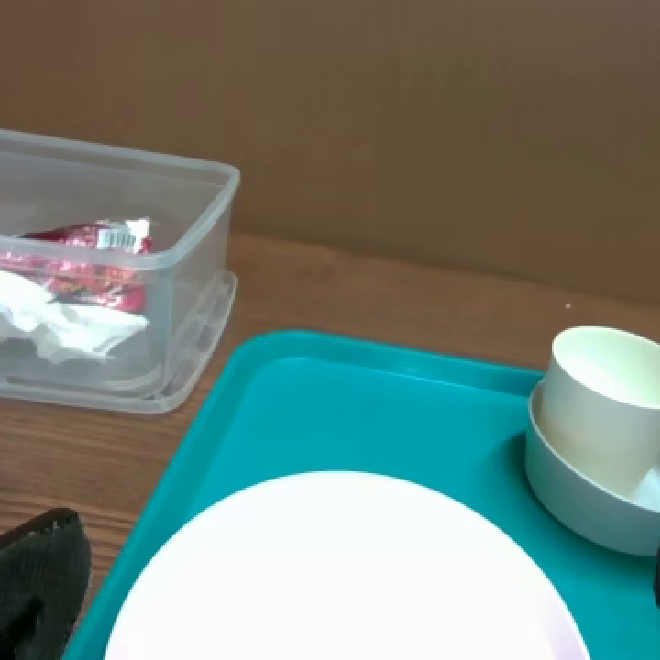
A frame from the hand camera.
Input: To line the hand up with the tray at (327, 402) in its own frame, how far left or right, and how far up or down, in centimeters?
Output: left: 3.2; down: 14.1
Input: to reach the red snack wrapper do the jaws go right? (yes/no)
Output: no
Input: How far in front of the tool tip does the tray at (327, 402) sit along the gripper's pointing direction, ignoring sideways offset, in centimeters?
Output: 26.0
